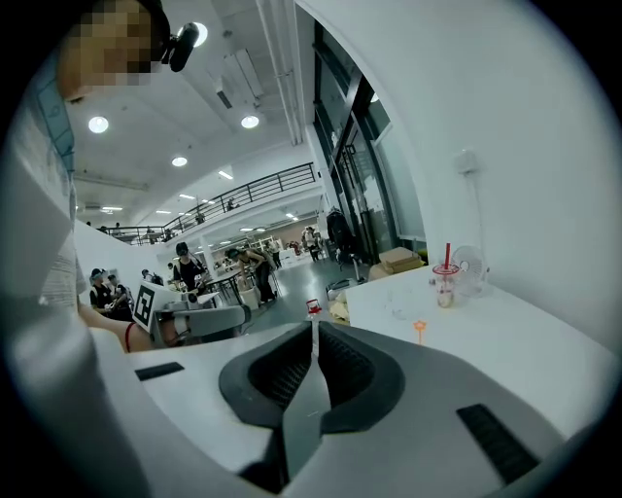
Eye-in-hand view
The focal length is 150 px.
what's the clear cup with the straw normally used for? Holding a drink
which of the point at (338, 327) and the point near (419, 327) does the camera see from farther away the point near (419, 327)
Not the pixel distance, the real one: how far is the point near (419, 327) from the point at (338, 327) (metres)? Roughly is fine. around 0.5m
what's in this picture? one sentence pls A fisheye view over a gripper shows a white table with a clear drink cup and a few small items, in a large white room with people working in the background.
How far away does the point at (388, 224) sit from the point where this was shot (metres)? Roughly is fine. around 1.7m
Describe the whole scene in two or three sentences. A gripper with dark ridged jaws is at the bottom of a fisheye view, with a white table to the right holding a clear cup with a red straw, a small fan-like object and a small orange item. A person with a pixelated face is close by at the upper left. Behind them is a big white hall with several people, a railed upper level and round ceiling lights.
Quick one: depth of the point at (278, 116) (metres)? Roughly is fine. around 3.6m
